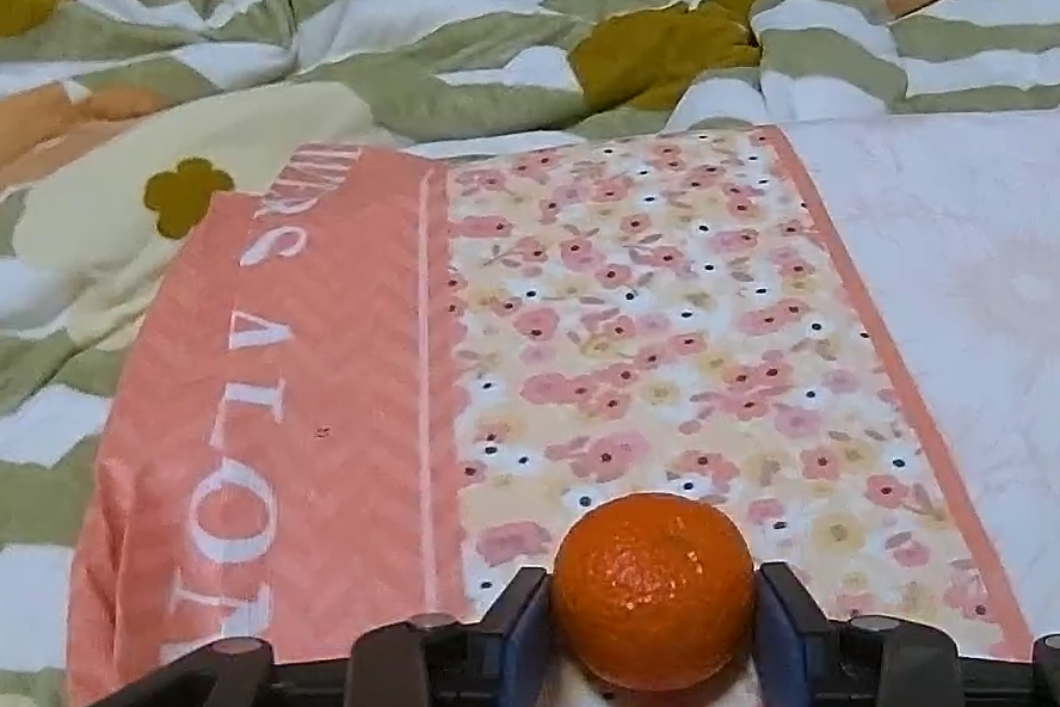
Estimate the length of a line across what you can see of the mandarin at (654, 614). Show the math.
Real span ~ 3.6 cm
Opposite edges: (654, 493), (654, 701)
Apparent span = 701 - 493 = 208 px
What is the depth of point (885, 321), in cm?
22.5
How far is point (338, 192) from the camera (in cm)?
26.4
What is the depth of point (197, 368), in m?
0.200
